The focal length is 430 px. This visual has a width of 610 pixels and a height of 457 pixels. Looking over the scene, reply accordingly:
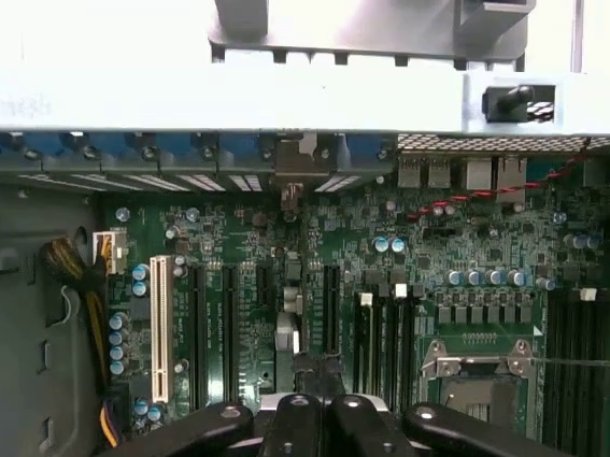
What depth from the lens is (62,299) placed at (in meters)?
0.212

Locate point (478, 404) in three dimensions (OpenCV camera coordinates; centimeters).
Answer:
(11.1, 11.3, 26.8)

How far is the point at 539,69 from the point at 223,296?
0.257 m

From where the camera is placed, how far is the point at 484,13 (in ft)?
0.820

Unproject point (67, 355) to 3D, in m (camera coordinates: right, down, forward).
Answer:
(-0.126, 0.067, 0.217)

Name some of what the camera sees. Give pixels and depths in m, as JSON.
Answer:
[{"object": "green mobo", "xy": [353, 228], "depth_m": 0.263}]

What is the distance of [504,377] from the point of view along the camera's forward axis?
269 millimetres

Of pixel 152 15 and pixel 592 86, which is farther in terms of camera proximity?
pixel 152 15

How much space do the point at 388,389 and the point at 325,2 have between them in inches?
9.84

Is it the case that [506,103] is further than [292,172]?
No

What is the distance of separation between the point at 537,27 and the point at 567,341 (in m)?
0.209

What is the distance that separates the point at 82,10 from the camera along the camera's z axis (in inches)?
10.43

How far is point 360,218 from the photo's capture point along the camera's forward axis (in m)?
0.263

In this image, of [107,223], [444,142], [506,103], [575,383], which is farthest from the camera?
[575,383]

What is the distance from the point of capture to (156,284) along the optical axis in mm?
243

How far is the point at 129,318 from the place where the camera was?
0.252m

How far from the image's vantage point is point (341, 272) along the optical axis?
0.262 metres

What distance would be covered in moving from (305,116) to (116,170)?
0.077 meters
